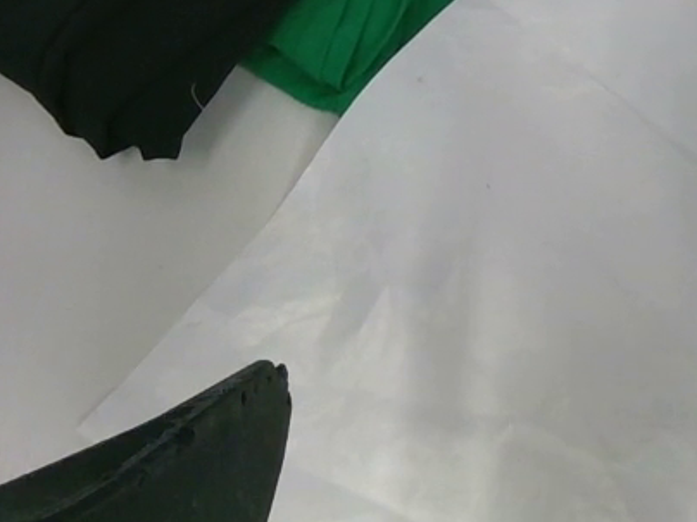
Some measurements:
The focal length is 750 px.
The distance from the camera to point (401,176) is 13 inches.
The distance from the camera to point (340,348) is 13 inches.
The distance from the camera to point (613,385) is 12 inches.
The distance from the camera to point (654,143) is 13 inches.
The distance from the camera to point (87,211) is 14 inches.
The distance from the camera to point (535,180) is 13 inches.
